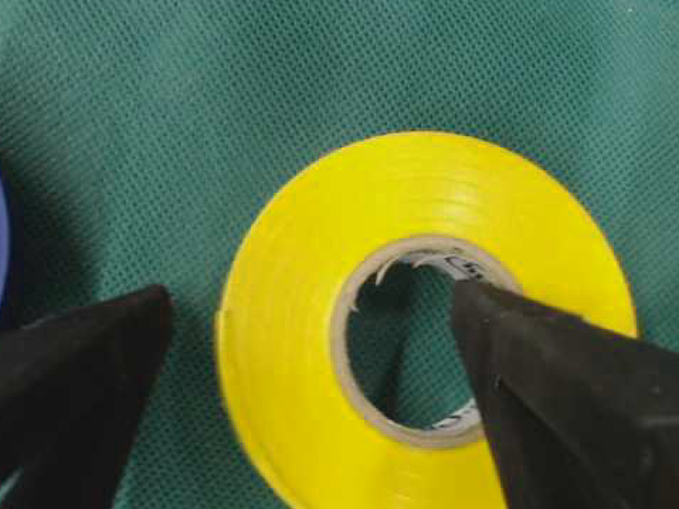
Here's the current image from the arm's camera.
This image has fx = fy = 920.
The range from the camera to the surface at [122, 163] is 167 millimeters.
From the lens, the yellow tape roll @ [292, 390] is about 149 millimeters away.
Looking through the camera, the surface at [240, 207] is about 170 millimeters away.
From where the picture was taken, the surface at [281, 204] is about 153 millimeters away.
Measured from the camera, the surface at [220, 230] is 169 millimeters away.
